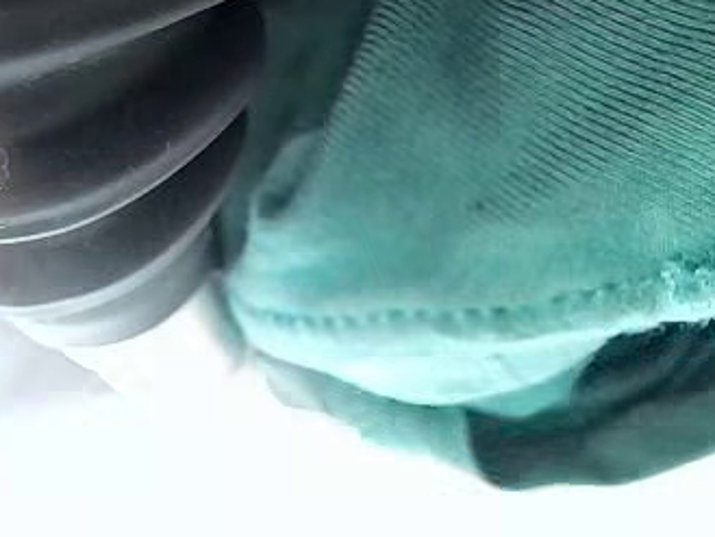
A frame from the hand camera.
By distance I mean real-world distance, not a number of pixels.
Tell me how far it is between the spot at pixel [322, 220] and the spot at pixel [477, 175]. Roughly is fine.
~2 cm
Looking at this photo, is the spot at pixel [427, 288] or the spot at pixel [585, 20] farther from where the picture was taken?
The spot at pixel [427, 288]
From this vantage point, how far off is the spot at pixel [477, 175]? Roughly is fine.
~7 cm
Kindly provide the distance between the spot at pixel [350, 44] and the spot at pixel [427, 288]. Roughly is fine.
~3 cm
